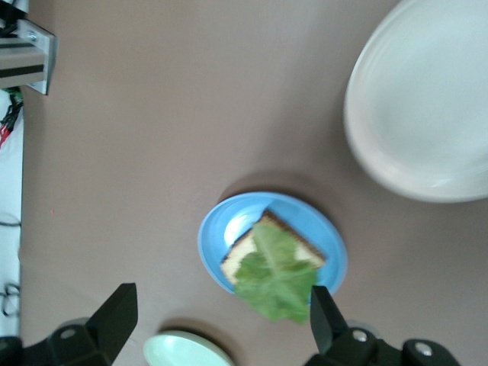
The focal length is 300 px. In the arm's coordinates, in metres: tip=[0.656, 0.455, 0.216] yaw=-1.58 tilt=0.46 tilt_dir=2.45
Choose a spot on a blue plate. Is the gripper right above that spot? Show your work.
Blue plate: at (222, 229)
Where the gripper would land: (289, 155)
Gap right in the image ≈ -0.086 m
Gap up in the image ≈ -0.116 m
Image right, in the arm's axes = (cos(yaw), sin(yaw)) = (cos(-1.58), sin(-1.58)) = (-0.009, -1.000)
Image up, in the arm's axes = (-sin(yaw), cos(yaw)) = (1.000, -0.009)
Move = gap right × image right + gap up × image up = -0.086 × (-0.009, -1.000) + (-0.116) × (1.000, -0.009) = (-0.115, 0.087) m
Target = tip + move = (0.656, 0.455) + (-0.115, 0.087) = (0.541, 0.542) m
Distance to move = √((-0.115)² + 0.087²) = 0.144 m
Lined up (within 0.02 m)? 0.144 ≥ 0.02, so no
